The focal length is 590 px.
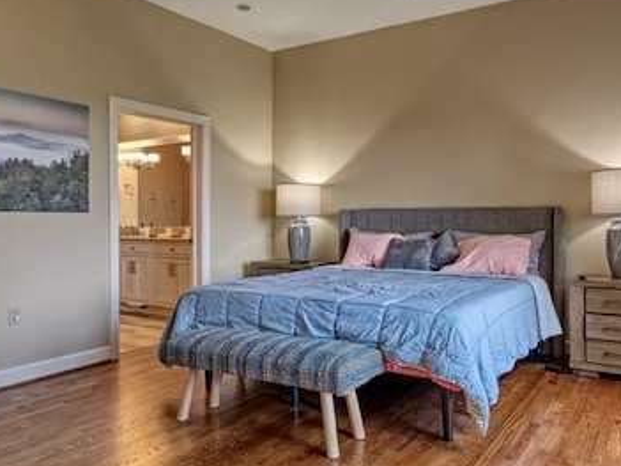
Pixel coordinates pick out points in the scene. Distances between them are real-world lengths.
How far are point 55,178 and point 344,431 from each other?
2601mm

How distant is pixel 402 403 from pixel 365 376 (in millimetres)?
817

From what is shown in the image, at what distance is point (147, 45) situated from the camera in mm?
4704

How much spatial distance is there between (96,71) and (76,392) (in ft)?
7.37

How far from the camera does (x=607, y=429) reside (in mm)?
2894

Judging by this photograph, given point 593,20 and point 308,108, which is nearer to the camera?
point 593,20

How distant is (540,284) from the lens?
13.2ft

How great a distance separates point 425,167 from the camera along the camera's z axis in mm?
5132

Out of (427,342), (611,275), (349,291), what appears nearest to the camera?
(427,342)

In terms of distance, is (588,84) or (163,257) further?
(163,257)

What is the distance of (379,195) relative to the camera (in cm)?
538

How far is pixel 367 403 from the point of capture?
3.35 meters

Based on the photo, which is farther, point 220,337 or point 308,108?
point 308,108

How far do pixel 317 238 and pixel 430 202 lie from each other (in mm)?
1236

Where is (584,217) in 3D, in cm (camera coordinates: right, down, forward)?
(207, -11, 441)

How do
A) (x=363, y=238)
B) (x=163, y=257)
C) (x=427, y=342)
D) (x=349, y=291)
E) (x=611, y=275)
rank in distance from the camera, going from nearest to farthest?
(x=427, y=342) < (x=349, y=291) < (x=611, y=275) < (x=363, y=238) < (x=163, y=257)

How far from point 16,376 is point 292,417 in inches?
76.7

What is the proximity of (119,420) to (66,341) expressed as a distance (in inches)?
51.7

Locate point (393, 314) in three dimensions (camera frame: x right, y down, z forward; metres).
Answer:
(0.40, 0.40, 2.82)

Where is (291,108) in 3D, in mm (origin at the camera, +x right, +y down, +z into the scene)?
(-194, -1231, 5950)

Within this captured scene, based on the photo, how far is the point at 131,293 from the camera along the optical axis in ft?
23.0

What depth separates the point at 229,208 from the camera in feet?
18.2

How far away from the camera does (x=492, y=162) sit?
4.80 m
